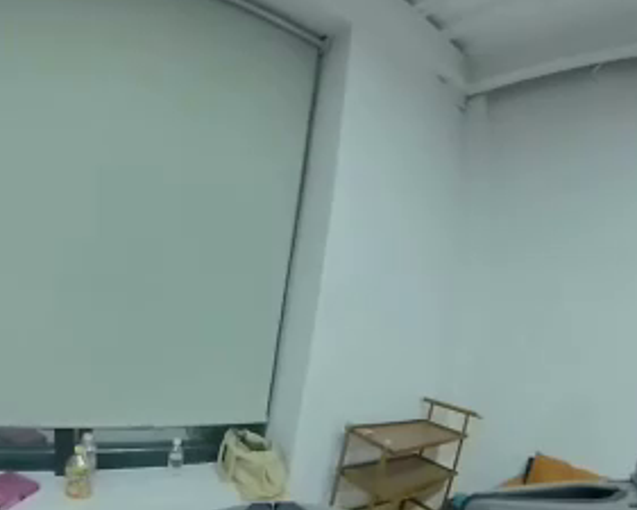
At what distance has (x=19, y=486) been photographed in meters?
0.737

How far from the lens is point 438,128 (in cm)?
207.7

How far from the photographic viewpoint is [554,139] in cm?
188.3

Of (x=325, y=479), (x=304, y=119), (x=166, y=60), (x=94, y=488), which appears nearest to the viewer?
(x=94, y=488)

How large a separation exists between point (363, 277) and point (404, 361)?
1.824ft

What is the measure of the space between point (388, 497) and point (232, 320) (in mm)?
1028

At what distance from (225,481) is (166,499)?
295mm

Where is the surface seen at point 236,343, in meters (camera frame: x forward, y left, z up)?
(1.400, 0.348, -0.372)

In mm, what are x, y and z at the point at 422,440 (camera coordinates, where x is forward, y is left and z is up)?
(1429, -514, -841)

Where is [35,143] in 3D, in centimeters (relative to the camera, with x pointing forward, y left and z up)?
(97.2, 94.8, 44.2)

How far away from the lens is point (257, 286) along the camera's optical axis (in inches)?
58.42

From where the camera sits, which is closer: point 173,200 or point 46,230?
point 46,230

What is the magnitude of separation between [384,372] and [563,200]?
1376mm

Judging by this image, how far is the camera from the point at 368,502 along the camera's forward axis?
155.6cm

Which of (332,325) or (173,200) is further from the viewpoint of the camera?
(332,325)

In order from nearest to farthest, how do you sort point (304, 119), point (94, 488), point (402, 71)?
1. point (94, 488)
2. point (304, 119)
3. point (402, 71)

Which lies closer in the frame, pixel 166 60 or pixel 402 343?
pixel 166 60

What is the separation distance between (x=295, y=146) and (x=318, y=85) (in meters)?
0.393

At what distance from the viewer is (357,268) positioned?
1.580 metres

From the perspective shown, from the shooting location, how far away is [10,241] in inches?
35.29

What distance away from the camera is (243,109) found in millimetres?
1500

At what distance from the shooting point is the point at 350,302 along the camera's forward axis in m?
1.543

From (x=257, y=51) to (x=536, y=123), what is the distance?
163.4 cm
